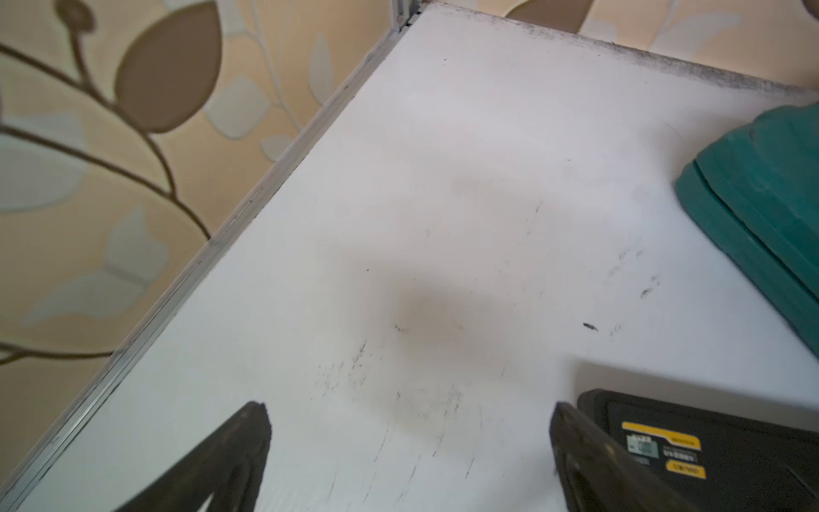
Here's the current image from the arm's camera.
Query: Guess how far the yellow label @ 681,440 is from the lens. In inches, please. Use a full sentence.
Result: Looking through the camera, the yellow label @ 681,440 is about 6.0 inches away.
Query: how much do we translate the arm in the plane normal to the approach direction to target the yellow label @ 681,440
In inches, please. Use a full sentence.
Result: Lining up the fingers on the yellow label @ 681,440 means moving them 5.7 inches to the right and 2.5 inches down.
